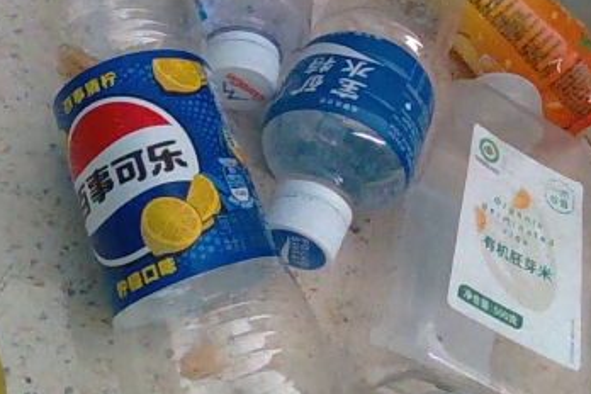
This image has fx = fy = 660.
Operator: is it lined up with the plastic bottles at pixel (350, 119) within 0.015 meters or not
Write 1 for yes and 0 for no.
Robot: 0
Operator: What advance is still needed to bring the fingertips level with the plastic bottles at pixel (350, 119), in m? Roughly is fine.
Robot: The plastic bottles at pixel (350, 119): 0.15 meters.
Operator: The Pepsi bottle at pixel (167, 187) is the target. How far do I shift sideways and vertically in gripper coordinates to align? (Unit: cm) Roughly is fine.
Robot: Shift 5 centimeters to the left and 3 centimeters down.
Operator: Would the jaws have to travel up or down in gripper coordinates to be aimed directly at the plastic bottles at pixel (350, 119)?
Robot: The gripper should go down.
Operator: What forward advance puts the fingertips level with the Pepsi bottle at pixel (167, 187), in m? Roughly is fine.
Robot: Still 0.10 meters.
